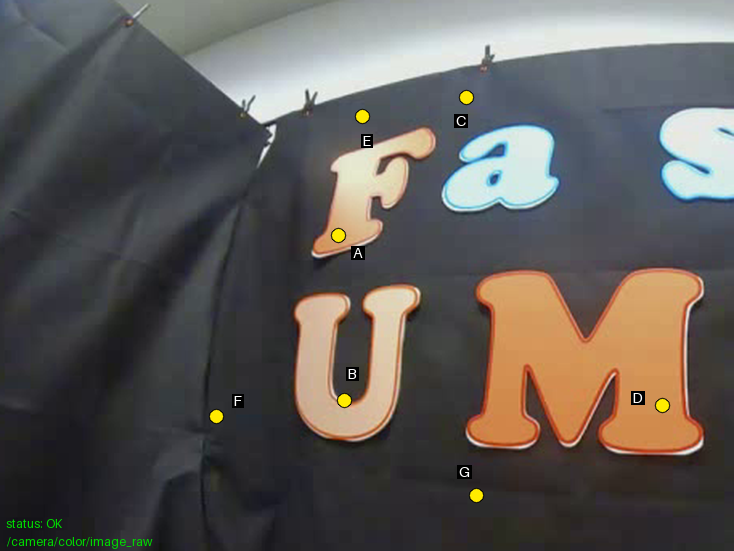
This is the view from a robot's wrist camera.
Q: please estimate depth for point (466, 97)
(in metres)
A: The z-distance from the camera to point (466, 97) is 1.26 metres.
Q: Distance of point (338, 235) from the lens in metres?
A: The camera is separated from point (338, 235) by 1.24 metres.
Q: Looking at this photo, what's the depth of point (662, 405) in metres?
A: From the look of it, point (662, 405) is 0.65 metres from the camera.
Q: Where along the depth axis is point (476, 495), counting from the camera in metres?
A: The range from the camera to point (476, 495) is 0.77 metres.
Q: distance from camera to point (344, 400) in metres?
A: The camera is separated from point (344, 400) by 1.02 metres.
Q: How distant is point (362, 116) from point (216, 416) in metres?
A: Going straight from point (216, 416) to point (362, 116) covers 0.95 metres.
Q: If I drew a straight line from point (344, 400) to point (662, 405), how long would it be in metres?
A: A straight line from point (344, 400) to point (662, 405) would be 0.60 metres long.
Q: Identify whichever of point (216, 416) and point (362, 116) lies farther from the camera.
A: Of the two, point (216, 416) and point (362, 116), the farther is point (362, 116).
